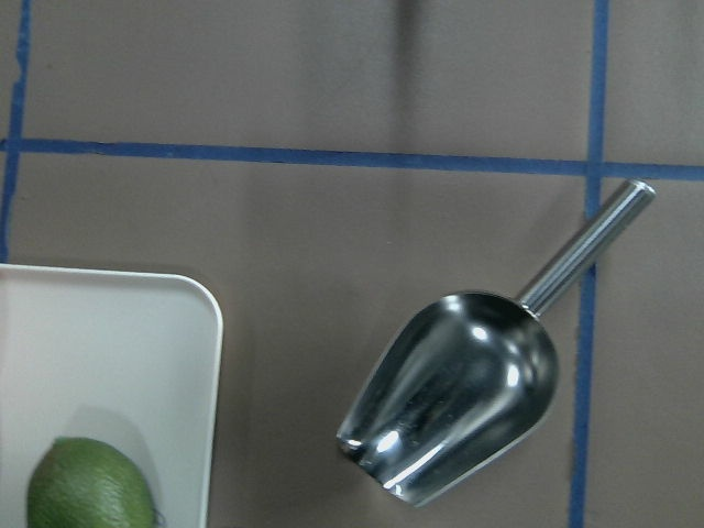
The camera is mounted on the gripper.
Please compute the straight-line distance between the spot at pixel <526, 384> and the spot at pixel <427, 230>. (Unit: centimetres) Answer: about 11.6 cm
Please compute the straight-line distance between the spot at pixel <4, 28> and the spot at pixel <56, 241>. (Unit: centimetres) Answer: about 16.1 cm
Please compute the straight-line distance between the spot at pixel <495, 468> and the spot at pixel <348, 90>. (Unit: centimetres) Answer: about 27.4 cm
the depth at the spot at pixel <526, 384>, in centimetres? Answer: about 30.8 cm
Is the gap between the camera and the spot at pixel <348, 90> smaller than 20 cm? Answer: no
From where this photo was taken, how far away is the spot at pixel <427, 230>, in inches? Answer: about 13.6 in
